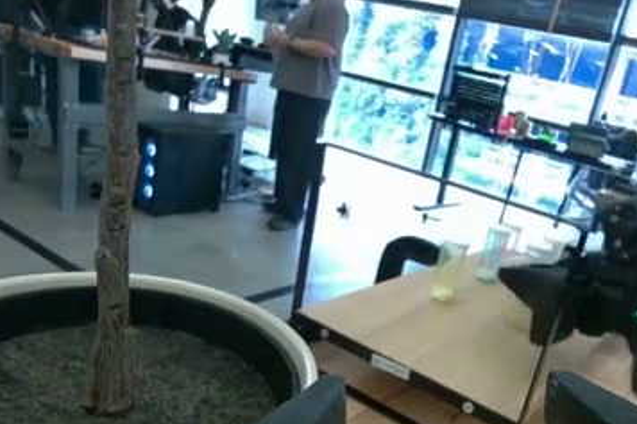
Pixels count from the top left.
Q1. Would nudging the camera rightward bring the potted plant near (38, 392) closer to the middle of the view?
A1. no

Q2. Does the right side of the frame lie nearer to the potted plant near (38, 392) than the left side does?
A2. no

